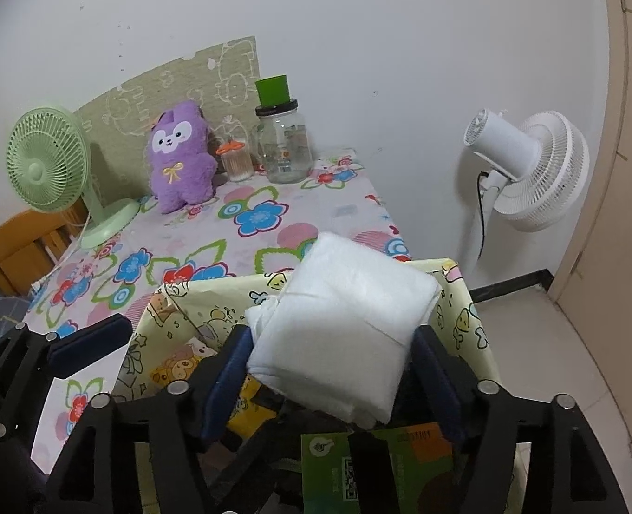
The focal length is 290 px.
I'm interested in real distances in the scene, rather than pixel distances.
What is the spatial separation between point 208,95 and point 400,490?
659 mm

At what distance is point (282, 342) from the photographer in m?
0.104

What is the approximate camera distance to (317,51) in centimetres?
46.8

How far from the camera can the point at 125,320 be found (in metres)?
0.128

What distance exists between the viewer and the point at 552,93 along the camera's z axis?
49.6 centimetres

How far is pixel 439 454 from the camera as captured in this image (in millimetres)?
99

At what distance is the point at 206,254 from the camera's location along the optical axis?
37.4cm

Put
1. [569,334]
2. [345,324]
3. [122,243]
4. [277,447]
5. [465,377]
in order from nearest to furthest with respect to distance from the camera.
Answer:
[465,377]
[345,324]
[277,447]
[122,243]
[569,334]

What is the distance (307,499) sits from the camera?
0.329 ft

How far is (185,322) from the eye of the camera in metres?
0.188

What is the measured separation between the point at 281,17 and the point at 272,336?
59.0 centimetres

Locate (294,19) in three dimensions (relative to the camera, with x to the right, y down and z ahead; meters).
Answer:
(-0.050, -0.466, 0.420)

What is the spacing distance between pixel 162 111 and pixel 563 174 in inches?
32.13

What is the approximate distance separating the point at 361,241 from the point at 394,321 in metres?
0.233

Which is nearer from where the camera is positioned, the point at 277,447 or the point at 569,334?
the point at 277,447

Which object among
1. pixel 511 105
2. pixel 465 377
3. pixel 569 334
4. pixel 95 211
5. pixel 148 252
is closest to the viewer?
pixel 465 377

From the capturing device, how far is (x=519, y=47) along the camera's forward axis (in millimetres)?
430

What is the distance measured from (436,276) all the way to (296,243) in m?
0.224

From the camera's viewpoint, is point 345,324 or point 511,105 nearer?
point 345,324

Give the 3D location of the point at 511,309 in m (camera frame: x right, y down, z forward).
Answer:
(0.848, 0.232, 1.019)

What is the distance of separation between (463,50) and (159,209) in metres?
0.755

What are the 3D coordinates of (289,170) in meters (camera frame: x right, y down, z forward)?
(-0.047, -0.148, 0.476)

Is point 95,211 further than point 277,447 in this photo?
Yes
